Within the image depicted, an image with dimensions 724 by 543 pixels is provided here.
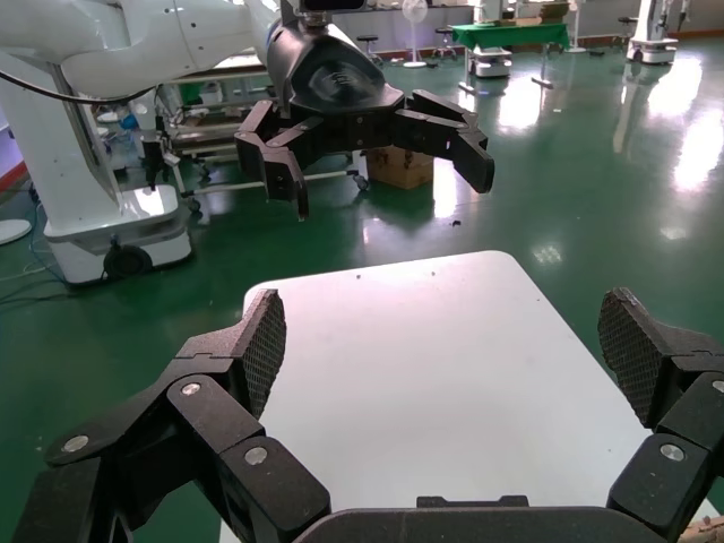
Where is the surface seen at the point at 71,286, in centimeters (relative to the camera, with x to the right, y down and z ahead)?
(-125.0, 6.7, 225.2)

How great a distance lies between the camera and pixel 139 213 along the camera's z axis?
209.2cm

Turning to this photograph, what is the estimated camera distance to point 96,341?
1923mm

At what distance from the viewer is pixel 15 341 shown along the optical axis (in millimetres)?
1965

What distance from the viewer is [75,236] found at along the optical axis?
203.0cm

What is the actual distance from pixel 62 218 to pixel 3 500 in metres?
1.03

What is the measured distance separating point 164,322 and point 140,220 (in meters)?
0.43

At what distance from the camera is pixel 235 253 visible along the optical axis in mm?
2368

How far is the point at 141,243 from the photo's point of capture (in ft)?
7.14

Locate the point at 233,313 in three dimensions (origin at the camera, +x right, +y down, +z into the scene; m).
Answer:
(-0.497, 0.167, 1.985)

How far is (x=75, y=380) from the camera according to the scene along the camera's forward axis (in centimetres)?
175.8

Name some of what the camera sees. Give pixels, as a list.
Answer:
- table [434, 372]

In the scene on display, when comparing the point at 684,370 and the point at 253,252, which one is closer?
the point at 684,370

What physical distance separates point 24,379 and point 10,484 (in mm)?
450

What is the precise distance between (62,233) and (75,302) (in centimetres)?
31.1

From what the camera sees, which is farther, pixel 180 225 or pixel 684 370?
pixel 180 225

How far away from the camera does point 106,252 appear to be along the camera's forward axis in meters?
2.14
